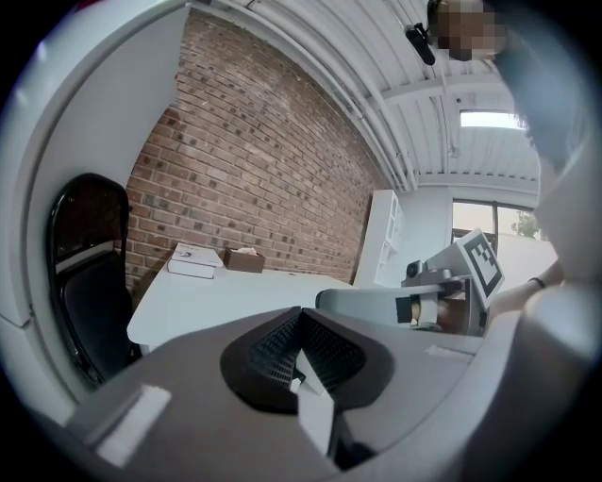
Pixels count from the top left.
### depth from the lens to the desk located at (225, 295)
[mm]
423 mm.

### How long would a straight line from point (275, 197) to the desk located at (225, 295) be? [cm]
71.6 cm.

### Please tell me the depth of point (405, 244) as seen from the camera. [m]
2.406 m.

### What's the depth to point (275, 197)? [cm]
94.8 cm.

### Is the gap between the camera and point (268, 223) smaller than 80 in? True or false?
True.

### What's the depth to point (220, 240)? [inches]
29.8 in.

